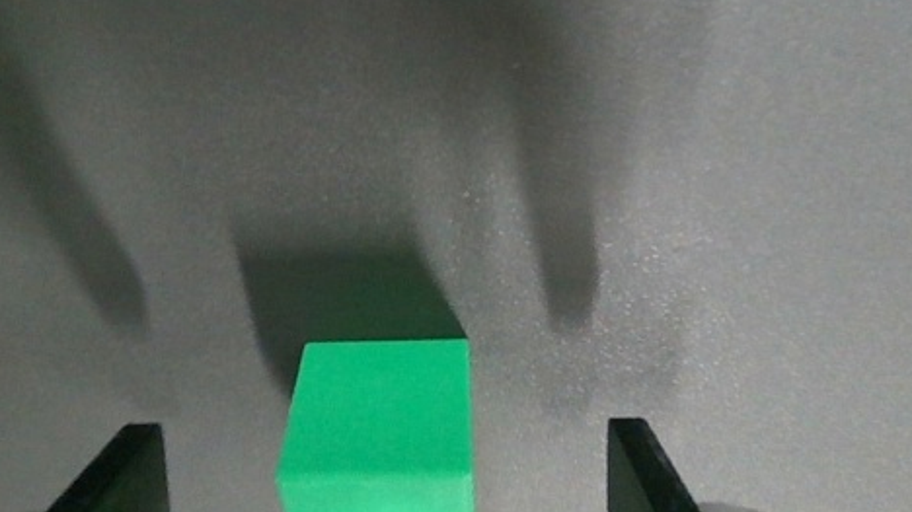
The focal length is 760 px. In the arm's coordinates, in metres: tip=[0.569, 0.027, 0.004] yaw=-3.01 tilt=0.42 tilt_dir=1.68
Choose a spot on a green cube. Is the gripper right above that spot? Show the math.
Green cube: at (377, 468)
Spot straight below the gripper: (389, 470)
Gap right in the image ≈ 0.000 m
Gap up in the image ≈ 0.025 m
Image right, in the arm's axes = (cos(yaw), sin(yaw)) = (cos(-3.01), sin(-3.01)) = (-0.991, -0.131)
Image up, in the arm's axes = (-sin(yaw), cos(yaw)) = (0.131, -0.991)
Move = gap right * image right + gap up * image up = 0.000 * (-0.991, -0.131) + 0.025 * (0.131, -0.991) = (0.003, -0.025) m
New position = tip + move = (0.569, 0.027) + (0.003, -0.025) = (0.572, 0.002) m
Distance to move = sqrt(0.003^2 + (-0.025)^2) = 0.025 m
Lined up (within 0.02 m)? 0.025 >= 0.02, so no
